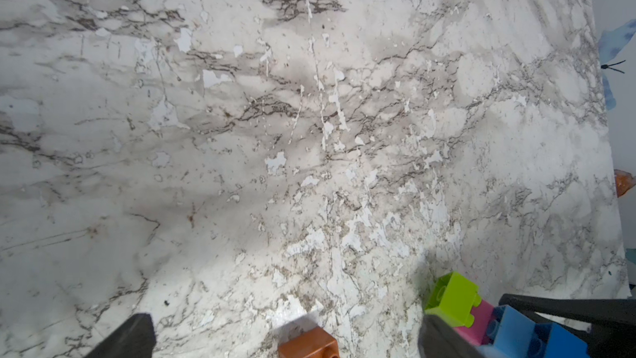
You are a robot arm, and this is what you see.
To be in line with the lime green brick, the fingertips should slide 120 millimetres to the right.
